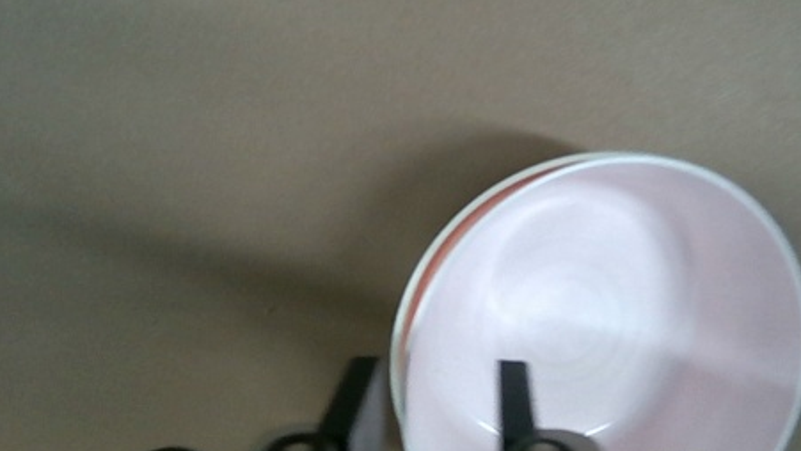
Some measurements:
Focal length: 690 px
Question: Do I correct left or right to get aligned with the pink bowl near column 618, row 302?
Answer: The pink bowl near column 618, row 302? right.

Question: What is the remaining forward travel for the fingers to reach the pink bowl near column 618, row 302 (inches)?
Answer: 1.9in.

